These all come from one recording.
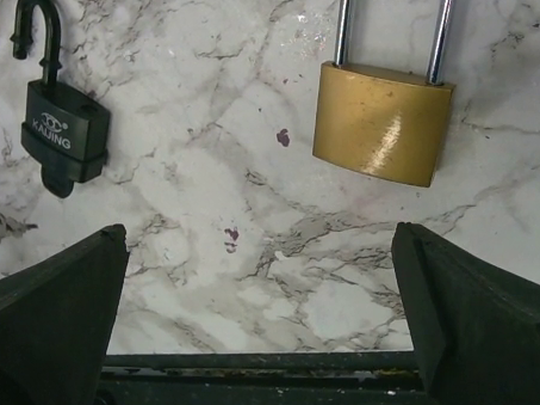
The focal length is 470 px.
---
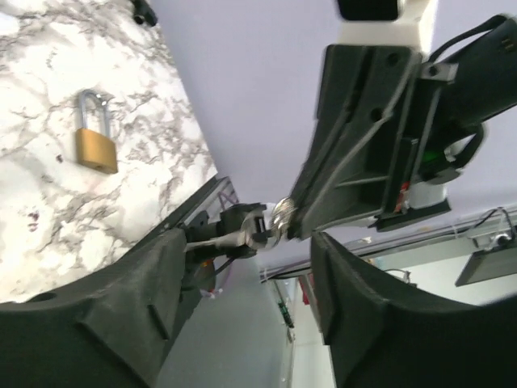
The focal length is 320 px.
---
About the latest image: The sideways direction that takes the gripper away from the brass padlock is right.
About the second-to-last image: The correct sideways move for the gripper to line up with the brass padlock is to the right.
